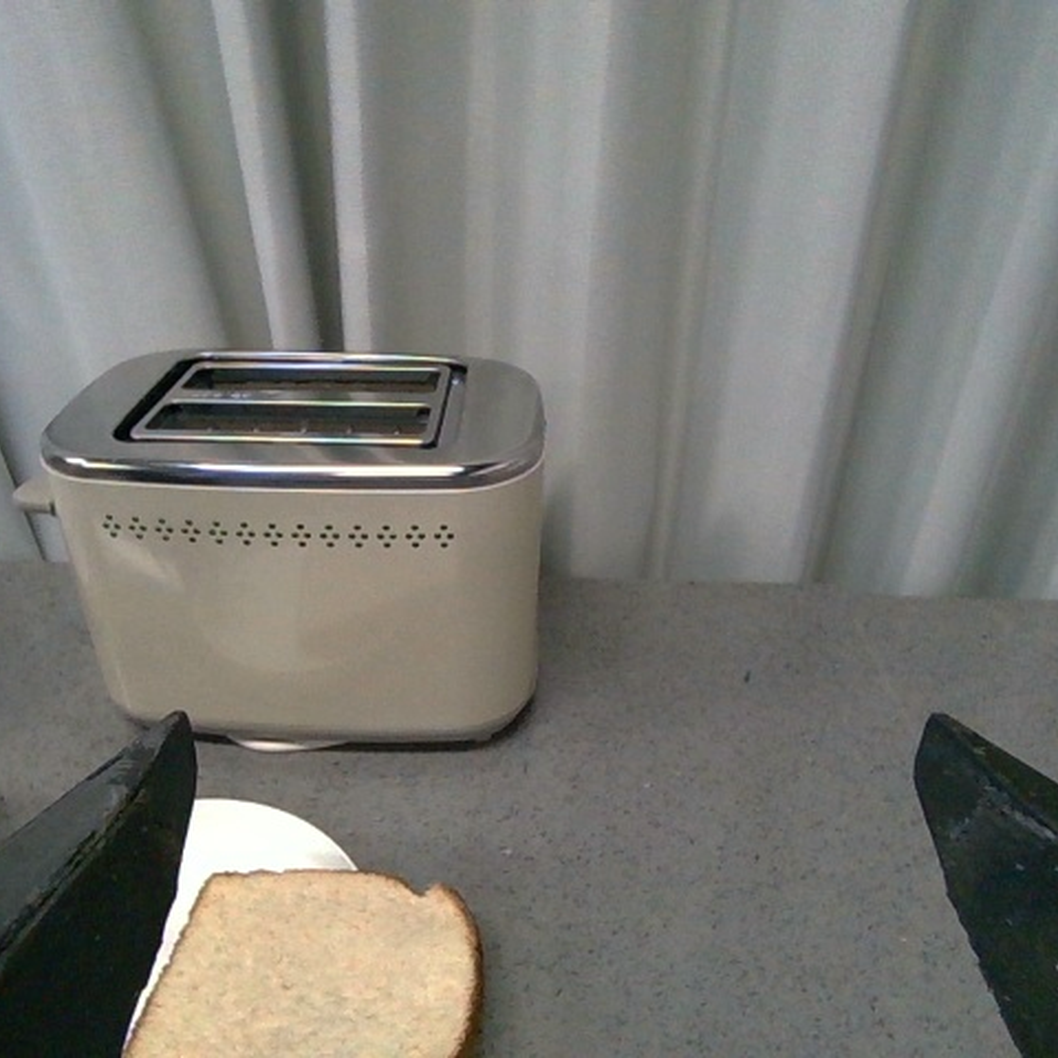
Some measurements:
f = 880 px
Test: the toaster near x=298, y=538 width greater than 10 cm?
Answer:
yes
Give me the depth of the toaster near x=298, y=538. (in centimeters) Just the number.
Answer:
41.2
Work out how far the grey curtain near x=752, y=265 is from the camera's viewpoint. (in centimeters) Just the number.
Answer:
54.8
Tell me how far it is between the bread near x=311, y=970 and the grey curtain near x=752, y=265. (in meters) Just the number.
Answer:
0.466
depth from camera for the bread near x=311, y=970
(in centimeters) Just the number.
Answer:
35.1
